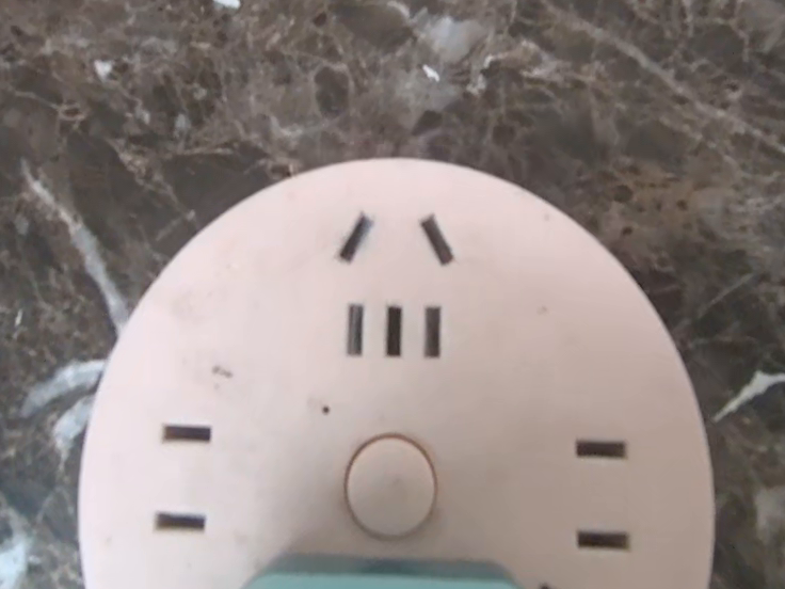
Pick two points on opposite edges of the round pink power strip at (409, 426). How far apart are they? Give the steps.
Physical size: about 9.8 cm
Edges: (91, 414), (705, 438)
Size in pixels = sqrt((705 - 91)^2 + (438 - 414)^2) = 614 px
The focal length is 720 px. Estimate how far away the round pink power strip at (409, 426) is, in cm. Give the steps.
Distance from the camera = focal length * physical size / size in pixels = 720 * 9.8 / 614 = 11.5 cm
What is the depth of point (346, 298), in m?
0.115
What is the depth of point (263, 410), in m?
0.113
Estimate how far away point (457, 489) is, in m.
0.109
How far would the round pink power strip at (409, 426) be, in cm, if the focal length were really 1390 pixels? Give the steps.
Distance from the camera = focal length * physical size / size in pixels = 1390 * 9.8 / 614 = 22.2 cm
